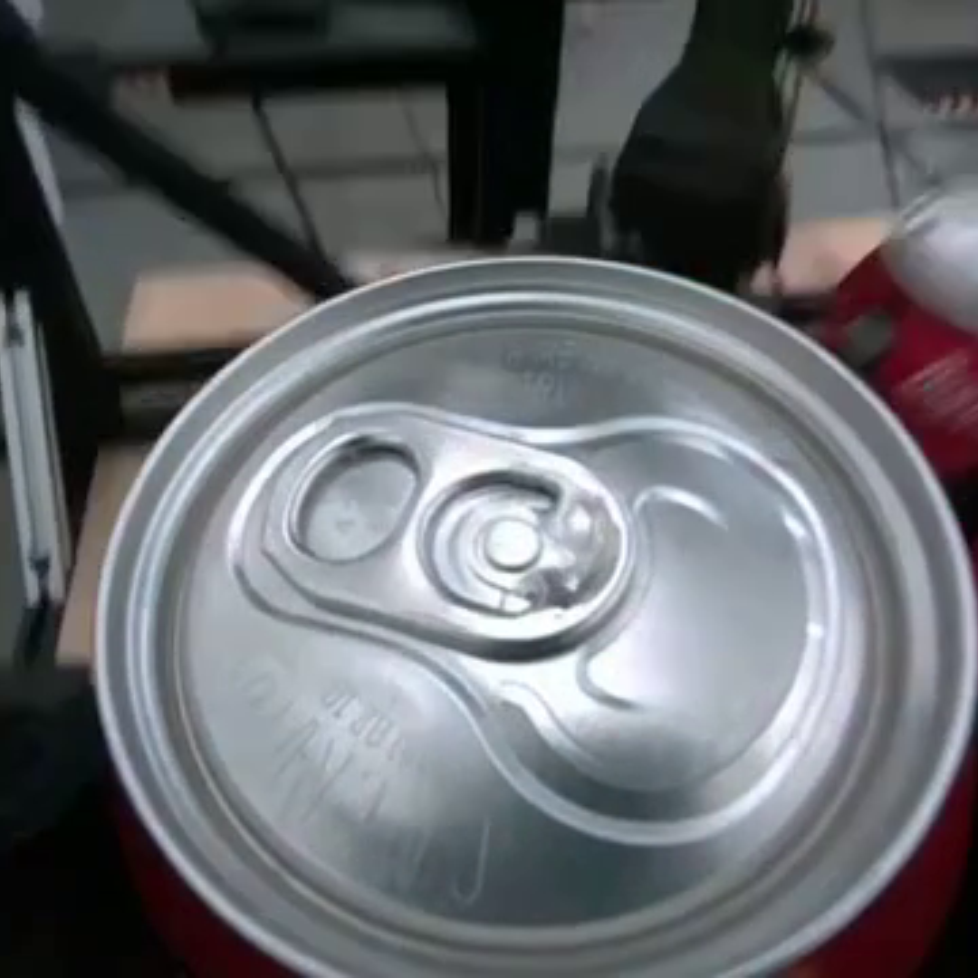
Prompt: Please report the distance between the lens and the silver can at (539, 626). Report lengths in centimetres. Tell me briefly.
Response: Roughly 6.9 cm from the viewpoint.

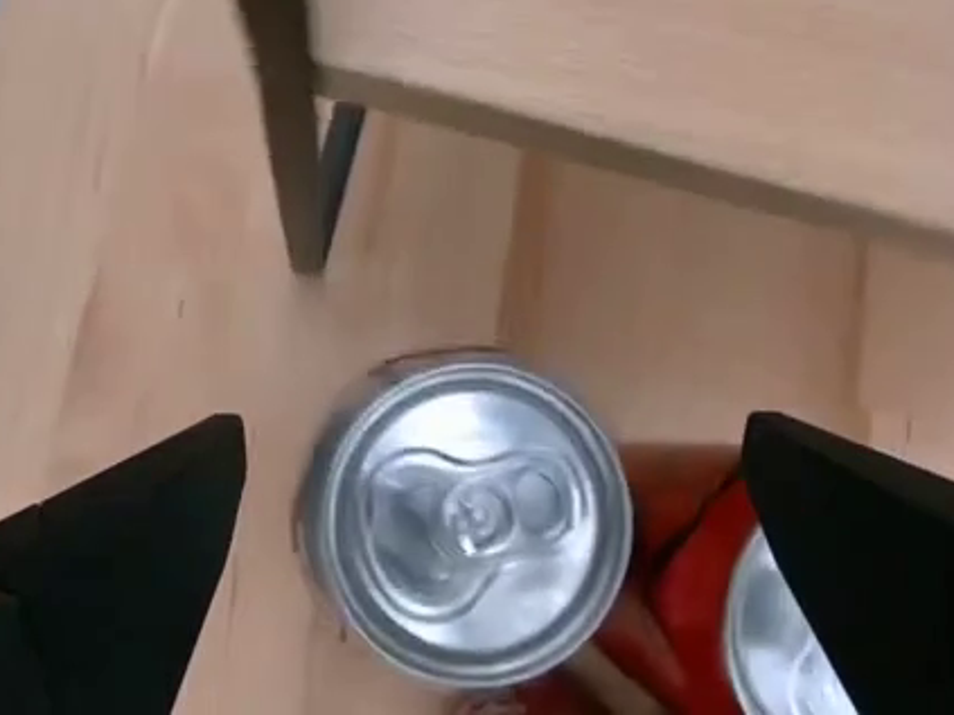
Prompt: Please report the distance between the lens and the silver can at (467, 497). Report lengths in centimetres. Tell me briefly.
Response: Roughly 12.6 cm from the viewpoint.

